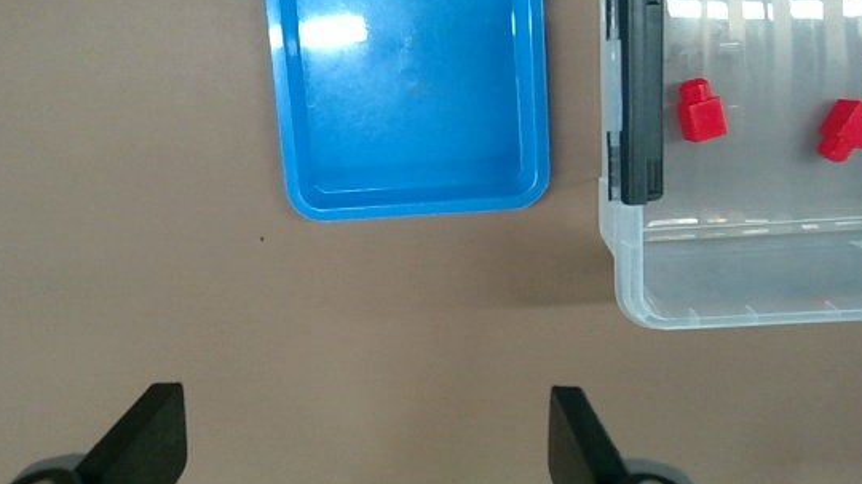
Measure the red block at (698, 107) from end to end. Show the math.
True size: about 5.8 cm
Opposite edges: (692, 81), (707, 140)
Apparent size = sqrt((707 - 692)^2 + (140 - 81)^2) = 61 px
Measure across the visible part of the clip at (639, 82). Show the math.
True size: about 2.9 cm
Opposite edges: (621, 82), (661, 82)
Apparent size = 661 - 621 = 40 px
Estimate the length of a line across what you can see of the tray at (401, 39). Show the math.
True size: about 26.7 cm
Opposite edges: (270, 49), (544, 29)
Apparent size = sqrt((544 - 270)^2 + (49 - 29)^2) = 275 px
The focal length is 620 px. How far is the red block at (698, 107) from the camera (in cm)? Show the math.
Depth = focal length * true size / apparent size = 620 * 5.8 / 61 = 59.0 cm
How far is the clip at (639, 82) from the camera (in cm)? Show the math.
Depth = focal length * true size / apparent size = 620 * 2.9 / 40 = 45.0 cm
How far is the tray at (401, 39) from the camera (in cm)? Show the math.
Depth = focal length * true size / apparent size = 620 * 26.7 / 275 = 60.2 cm
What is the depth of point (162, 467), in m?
0.138
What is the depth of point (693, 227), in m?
0.641
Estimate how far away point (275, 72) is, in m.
0.611
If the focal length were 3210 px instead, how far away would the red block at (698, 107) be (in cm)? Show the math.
Depth = focal length * true size / apparent size = 3210 * 5.8 / 61 = 305.2 cm
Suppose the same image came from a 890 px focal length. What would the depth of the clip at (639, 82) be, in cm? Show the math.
Depth = focal length * true size / apparent size = 890 * 2.9 / 40 = 64.5 cm
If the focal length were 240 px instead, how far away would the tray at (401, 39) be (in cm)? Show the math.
Depth = focal length * true size / apparent size = 240 * 26.7 / 275 = 23.3 cm
